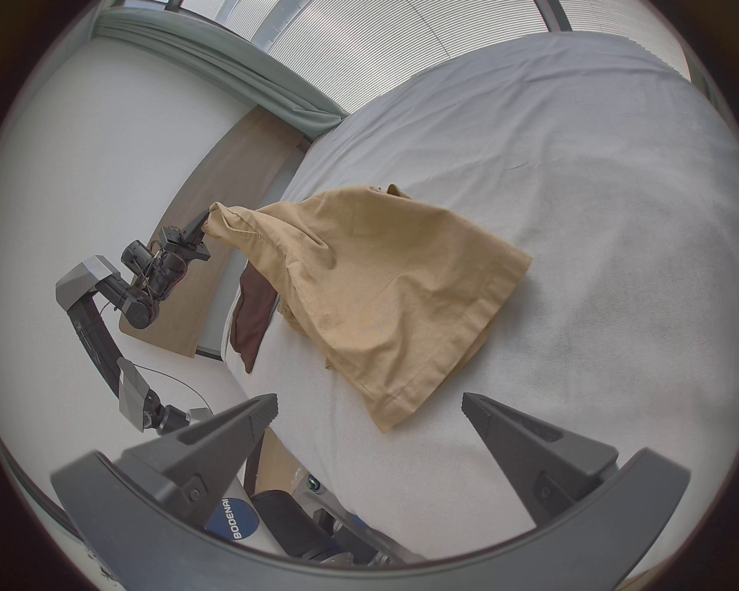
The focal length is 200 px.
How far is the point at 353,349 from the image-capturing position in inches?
6.51

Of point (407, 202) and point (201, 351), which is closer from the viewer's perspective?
point (407, 202)

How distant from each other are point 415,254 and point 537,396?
164mm

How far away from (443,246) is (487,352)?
0.10m

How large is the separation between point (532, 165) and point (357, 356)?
0.976 feet

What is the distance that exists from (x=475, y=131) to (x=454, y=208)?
0.595ft

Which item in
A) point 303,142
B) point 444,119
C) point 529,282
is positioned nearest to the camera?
point 529,282

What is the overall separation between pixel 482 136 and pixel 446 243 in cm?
25.3

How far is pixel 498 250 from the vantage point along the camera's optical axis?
0.14m

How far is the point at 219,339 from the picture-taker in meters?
0.82

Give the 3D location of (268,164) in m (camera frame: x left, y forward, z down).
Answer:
(0.596, 0.973, -0.780)

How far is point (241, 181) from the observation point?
0.87 metres

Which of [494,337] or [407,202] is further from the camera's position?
[407,202]

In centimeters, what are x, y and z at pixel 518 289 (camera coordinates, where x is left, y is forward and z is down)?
(-13.5, 15.4, -0.5)

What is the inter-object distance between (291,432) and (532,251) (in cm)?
41.5

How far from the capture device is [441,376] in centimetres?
15.3

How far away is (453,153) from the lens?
266mm

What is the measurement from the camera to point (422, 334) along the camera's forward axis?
0.17 m

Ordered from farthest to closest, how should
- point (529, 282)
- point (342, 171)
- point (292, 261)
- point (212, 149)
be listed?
point (212, 149) → point (342, 171) → point (292, 261) → point (529, 282)

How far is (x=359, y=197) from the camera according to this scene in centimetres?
21.9

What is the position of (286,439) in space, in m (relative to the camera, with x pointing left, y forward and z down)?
(0.145, 0.287, 0.251)

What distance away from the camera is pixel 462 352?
0.494 ft

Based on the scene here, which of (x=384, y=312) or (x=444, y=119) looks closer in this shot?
(x=384, y=312)
